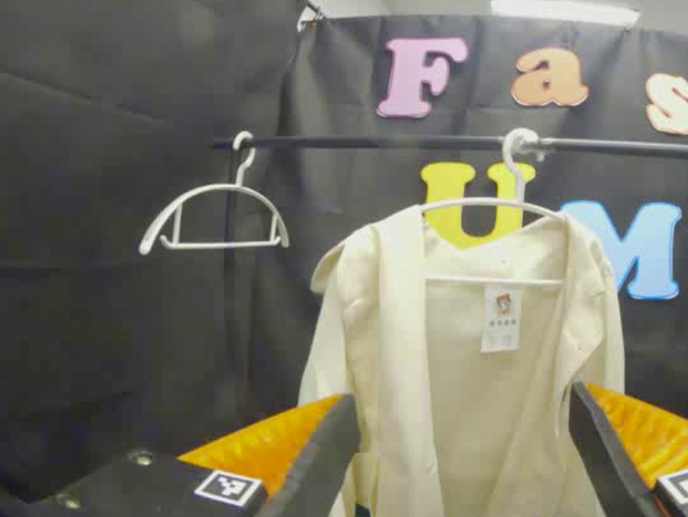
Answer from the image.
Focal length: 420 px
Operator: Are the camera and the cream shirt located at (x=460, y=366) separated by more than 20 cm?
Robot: yep
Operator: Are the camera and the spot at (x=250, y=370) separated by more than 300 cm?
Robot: nope
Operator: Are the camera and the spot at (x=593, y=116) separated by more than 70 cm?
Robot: yep
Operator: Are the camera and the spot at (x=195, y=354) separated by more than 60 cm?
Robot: yep
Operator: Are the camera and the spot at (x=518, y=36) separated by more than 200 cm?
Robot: nope
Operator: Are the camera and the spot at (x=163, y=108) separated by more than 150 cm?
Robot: nope
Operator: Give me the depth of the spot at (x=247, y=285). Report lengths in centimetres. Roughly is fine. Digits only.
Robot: 128
